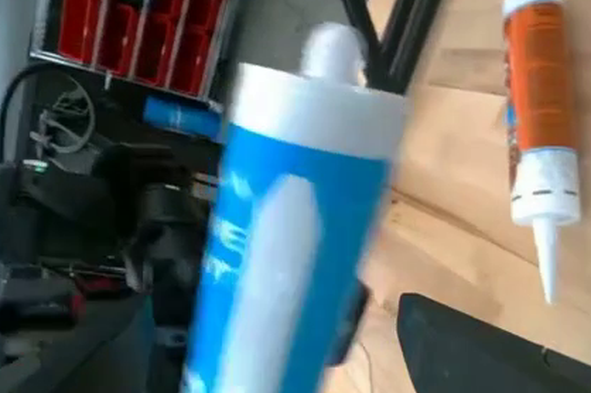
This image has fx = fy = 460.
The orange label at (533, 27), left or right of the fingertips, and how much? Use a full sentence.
Taken left-right from the claw, the orange label at (533, 27) is located 0.248 m to the right.
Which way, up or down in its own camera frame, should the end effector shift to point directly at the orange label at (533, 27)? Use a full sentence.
To face the orange label at (533, 27) head-on, the arm should shift in its camera frame up.
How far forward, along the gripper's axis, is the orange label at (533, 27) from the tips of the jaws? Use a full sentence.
In the pointing direction, the distance still to close between the jaws and the orange label at (533, 27) is 0.339 m.
